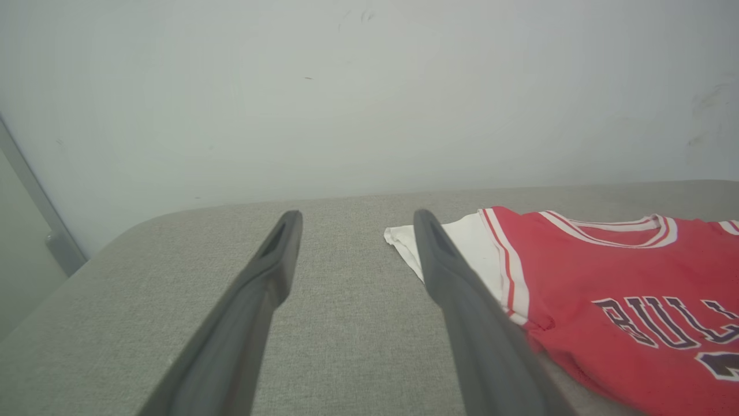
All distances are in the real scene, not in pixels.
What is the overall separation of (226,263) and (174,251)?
0.084 meters

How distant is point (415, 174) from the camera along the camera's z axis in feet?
1.936

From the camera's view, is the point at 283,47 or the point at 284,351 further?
the point at 283,47

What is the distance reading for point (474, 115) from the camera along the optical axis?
539 millimetres

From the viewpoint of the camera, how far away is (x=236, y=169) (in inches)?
22.25

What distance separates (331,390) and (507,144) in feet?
1.805

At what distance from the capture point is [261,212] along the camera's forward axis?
1.337 ft

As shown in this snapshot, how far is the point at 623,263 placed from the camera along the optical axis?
259 mm

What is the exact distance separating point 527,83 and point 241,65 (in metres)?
0.517

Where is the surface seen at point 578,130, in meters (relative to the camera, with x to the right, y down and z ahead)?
(0.436, -0.143, 0.568)

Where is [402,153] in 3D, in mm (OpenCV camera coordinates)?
(69, -94, 567)

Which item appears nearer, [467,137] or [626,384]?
[626,384]

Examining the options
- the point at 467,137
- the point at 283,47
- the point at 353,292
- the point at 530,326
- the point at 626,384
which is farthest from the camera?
the point at 467,137

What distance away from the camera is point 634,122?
56.6 centimetres

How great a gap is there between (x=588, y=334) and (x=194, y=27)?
0.628m

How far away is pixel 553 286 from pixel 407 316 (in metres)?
0.132

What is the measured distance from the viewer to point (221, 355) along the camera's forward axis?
0.058 m

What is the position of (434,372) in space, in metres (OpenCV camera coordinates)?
(0.046, 0.119, 0.191)

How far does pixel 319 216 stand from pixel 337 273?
12.3 cm

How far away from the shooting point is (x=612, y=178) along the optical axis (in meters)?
0.625

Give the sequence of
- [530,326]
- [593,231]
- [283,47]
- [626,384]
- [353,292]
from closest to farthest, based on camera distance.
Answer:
[626,384] < [530,326] < [353,292] < [593,231] < [283,47]

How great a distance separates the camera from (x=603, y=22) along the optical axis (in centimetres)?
47.6

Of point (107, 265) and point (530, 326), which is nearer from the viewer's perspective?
point (530, 326)
